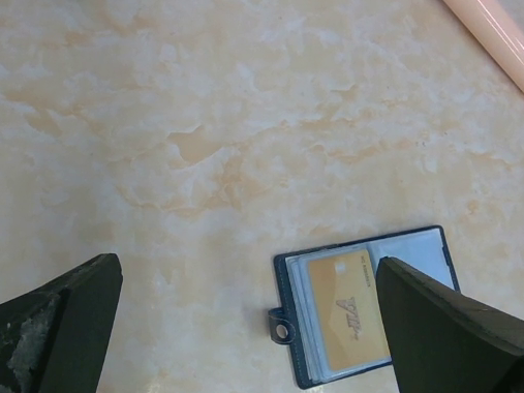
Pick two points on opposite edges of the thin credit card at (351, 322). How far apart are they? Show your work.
True size ~ 8.5 cm
Edge pixels: (337, 256), (360, 364)
Size in the image = sqrt((360 - 337)**2 + (364 - 256)**2) = 110 px
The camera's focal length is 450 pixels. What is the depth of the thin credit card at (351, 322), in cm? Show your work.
Distance from the camera = focal length * true size / size in the image = 450 * 8.5 / 110 = 34.8 cm
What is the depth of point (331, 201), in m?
0.38
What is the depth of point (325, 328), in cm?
34.3
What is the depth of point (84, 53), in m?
0.35
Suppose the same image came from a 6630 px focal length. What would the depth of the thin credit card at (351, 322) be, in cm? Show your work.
Distance from the camera = focal length * true size / size in the image = 6630 * 8.5 / 110 = 512.3 cm
